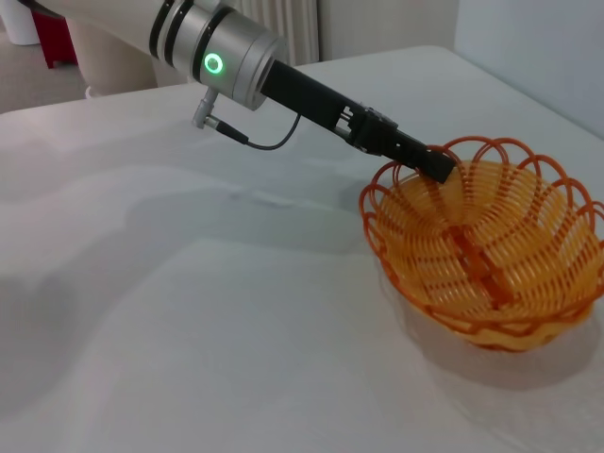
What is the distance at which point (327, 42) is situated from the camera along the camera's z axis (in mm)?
1601

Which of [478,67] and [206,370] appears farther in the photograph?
[478,67]

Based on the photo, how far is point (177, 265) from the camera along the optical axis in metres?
0.427

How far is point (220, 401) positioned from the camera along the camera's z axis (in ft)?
1.058

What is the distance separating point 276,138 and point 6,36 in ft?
10.138

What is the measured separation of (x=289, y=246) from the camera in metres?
0.438

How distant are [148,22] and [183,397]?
235mm

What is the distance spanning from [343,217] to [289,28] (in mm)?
1251

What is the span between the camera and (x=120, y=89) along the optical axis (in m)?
1.781

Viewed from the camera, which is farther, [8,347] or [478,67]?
[478,67]

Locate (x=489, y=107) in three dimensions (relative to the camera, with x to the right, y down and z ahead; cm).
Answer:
(19.7, -13.1, 62.6)

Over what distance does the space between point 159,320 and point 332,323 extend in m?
0.115

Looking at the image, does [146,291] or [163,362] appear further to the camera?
[146,291]

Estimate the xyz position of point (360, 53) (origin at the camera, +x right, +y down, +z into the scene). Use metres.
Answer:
(0.128, -0.423, 1.393)

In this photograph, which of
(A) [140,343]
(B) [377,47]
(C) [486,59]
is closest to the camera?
(A) [140,343]

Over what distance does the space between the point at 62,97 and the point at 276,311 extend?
2.275 metres

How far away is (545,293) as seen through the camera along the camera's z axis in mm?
357

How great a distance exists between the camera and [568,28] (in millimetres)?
566

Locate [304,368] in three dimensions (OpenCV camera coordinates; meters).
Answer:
(-0.002, 0.083, 0.339)

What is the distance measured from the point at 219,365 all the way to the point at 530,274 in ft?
0.676

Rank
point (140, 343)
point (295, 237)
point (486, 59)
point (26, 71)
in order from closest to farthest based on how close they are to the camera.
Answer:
point (140, 343) → point (295, 237) → point (486, 59) → point (26, 71)

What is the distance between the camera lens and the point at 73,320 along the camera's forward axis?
0.384 metres

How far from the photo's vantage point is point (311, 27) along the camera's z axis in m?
1.600
